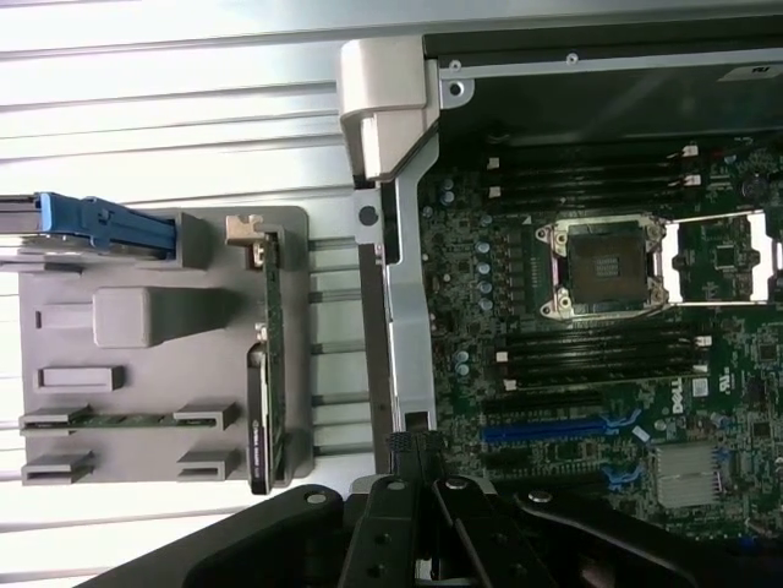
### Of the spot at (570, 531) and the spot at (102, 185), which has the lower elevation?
the spot at (102, 185)

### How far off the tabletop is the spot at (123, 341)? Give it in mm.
146 mm

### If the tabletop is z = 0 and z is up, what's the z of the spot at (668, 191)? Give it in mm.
20 mm

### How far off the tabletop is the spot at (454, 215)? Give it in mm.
18 mm

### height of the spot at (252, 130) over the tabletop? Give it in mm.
0 mm

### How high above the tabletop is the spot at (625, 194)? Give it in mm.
18 mm

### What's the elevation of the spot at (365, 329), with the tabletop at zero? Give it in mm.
16 mm

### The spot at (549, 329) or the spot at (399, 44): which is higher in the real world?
the spot at (399, 44)

